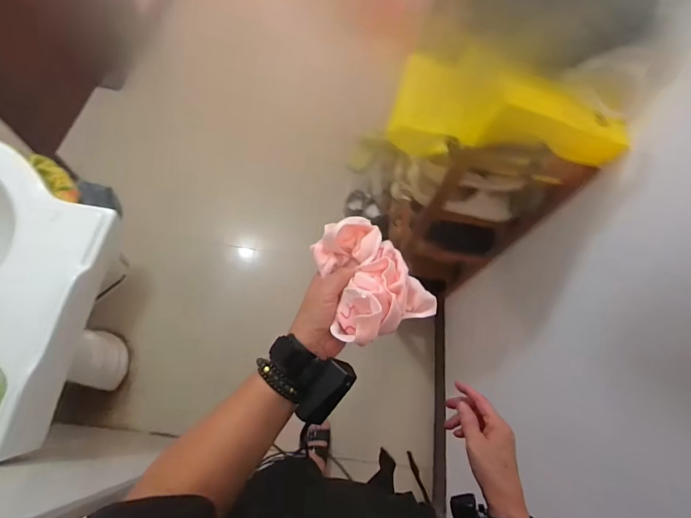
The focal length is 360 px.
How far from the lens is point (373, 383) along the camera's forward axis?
47.82 inches

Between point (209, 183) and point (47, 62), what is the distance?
2.471 feet

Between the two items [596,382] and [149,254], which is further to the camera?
[149,254]

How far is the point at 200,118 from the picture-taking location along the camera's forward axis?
1.71 meters

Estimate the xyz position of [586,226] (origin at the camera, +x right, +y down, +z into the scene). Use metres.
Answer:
(0.415, -0.056, 0.620)

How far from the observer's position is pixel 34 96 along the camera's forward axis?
1430 mm

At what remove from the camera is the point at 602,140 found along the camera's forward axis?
23.04 inches

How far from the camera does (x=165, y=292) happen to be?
1.63 metres

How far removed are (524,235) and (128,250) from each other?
4.985 ft

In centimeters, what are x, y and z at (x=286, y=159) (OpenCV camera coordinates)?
(-28.6, -48.3, 175.4)

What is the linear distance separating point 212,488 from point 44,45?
6.162 ft

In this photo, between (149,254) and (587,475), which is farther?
(149,254)

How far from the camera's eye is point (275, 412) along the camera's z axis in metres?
0.37

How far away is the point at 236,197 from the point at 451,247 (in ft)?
3.61

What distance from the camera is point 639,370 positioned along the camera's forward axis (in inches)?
17.92

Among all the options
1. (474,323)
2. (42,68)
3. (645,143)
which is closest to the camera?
(645,143)

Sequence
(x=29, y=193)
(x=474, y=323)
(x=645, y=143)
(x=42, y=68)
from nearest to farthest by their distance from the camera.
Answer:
1. (x=645, y=143)
2. (x=29, y=193)
3. (x=474, y=323)
4. (x=42, y=68)

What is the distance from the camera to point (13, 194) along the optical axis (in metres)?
0.60

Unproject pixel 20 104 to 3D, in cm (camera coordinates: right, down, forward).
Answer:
(-127.1, -60.6, 141.1)

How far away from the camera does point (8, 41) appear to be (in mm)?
1347

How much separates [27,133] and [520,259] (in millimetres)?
1822

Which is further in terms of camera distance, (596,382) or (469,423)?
(596,382)

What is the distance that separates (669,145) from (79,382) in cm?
138.3
